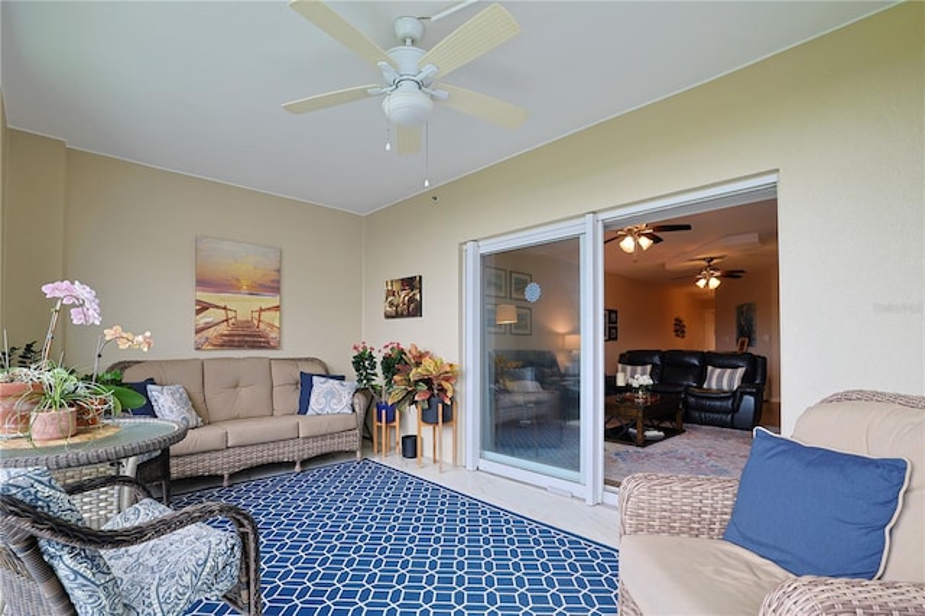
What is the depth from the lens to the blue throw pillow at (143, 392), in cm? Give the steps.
Edge pixels: (149, 378), (149, 417)
Physical span parallel to the image plane ≈ 29.8 cm
Span in pixels = 417 − 378 = 39 px
Focal length ≈ 460 px
Distance from the camera = focal length × physical span ÷ span in pixels = 460 × 29.8 ÷ 39 = 351.5 cm
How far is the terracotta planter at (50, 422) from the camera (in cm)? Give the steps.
Edge pixels: (29, 428), (76, 422)
Physical span parallel to the image plane ≈ 18.1 cm
Span in pixels = √((76 − 29)² + (428 − 422)²) = 47 px
Distance from the camera = focal length × physical span ÷ span in pixels = 460 × 18.1 ÷ 47 = 177.1 cm
